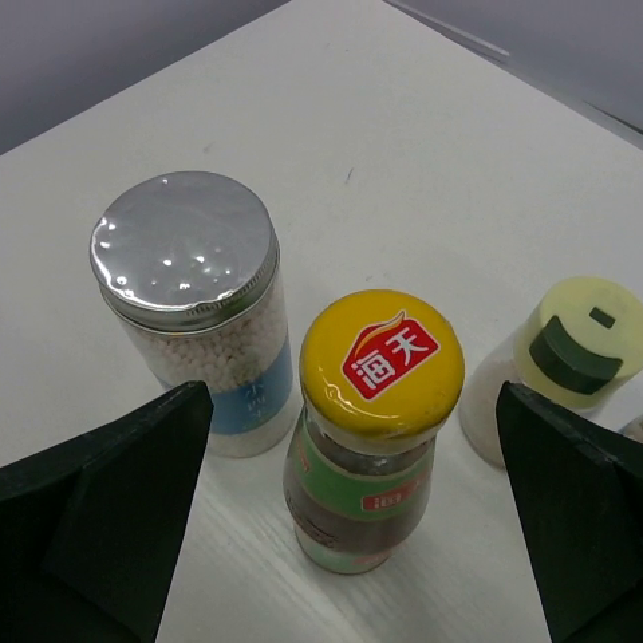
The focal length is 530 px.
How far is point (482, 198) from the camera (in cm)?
37.7
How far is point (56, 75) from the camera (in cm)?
42.1
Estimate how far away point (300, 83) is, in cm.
43.1
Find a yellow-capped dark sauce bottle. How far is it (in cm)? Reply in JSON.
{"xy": [375, 429], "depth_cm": 9.7}
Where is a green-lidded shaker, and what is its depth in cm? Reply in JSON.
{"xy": [569, 354], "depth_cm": 19.9}
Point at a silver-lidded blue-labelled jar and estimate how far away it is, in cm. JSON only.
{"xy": [196, 302], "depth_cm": 15.2}
